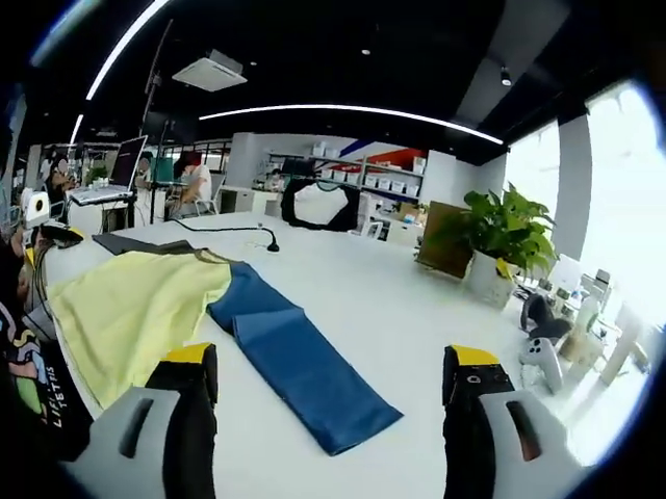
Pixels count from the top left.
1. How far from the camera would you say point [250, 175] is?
Around 19.1 ft
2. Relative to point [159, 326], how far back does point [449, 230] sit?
Around 1.4 ft
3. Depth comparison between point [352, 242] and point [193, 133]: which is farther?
Point [193, 133]
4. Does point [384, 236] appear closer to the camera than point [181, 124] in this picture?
No
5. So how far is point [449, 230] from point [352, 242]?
Around 1.4 ft
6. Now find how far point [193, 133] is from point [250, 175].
Around 14.0 ft
